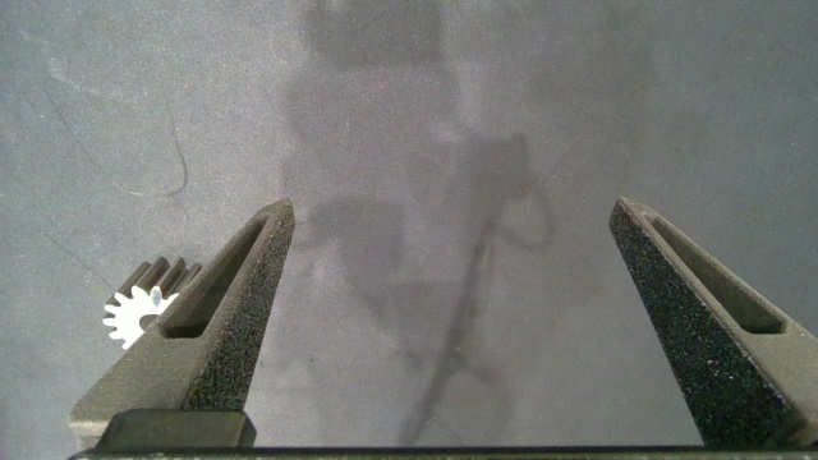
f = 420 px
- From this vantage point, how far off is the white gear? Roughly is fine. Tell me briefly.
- 9 in.
